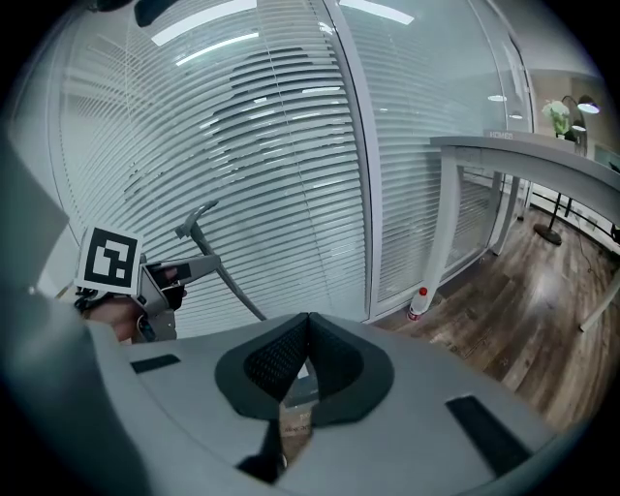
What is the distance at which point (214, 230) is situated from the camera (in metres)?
0.331

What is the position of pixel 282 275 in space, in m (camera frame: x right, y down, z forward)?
(-0.091, 0.092, 0.433)

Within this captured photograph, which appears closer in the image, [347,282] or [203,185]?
[203,185]

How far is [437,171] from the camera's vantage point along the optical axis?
0.349 m

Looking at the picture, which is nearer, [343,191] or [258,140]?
[258,140]

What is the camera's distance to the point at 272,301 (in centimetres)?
47.3

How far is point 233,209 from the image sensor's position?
12.64 inches

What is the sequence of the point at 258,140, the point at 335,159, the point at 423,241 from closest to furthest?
the point at 258,140 → the point at 335,159 → the point at 423,241

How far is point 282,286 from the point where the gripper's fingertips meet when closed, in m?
0.364

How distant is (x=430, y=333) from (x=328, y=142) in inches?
33.19

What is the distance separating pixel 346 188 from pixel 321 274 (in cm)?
26.8

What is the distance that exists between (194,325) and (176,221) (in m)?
0.438

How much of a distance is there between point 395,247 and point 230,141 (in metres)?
0.557

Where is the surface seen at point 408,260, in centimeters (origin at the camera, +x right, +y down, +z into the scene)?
(37.0, 5.7, 50.5)

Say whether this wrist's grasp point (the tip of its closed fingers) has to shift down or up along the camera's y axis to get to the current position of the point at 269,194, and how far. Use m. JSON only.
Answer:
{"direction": "up", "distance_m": 0.173}

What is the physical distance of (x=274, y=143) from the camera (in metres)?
0.275

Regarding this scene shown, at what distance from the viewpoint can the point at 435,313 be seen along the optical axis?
55.6 cm

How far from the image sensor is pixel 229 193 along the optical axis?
30.2cm

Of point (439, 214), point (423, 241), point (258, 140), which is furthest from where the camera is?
point (423, 241)

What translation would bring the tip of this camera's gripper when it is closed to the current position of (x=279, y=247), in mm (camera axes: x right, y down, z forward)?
(-82, -47, 284)

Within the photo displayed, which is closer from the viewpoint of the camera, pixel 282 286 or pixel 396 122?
pixel 396 122

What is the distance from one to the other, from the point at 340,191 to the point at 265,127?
0.228 meters

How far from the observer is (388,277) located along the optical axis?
0.529 m

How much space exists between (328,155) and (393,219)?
265 mm

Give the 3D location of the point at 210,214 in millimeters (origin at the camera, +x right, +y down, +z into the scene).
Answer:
(-249, -75, 313)

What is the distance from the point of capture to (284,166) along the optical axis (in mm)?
302

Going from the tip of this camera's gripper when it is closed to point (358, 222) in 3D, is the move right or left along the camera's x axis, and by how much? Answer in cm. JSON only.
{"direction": "right", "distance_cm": 14.0}
